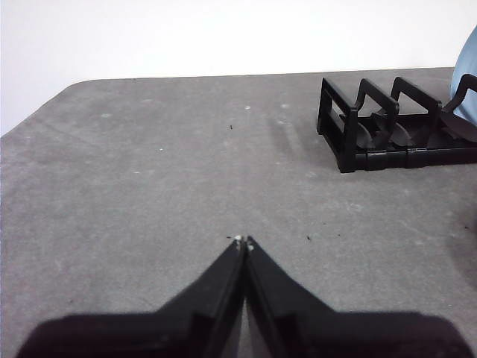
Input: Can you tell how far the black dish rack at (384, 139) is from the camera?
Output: 0.400 m
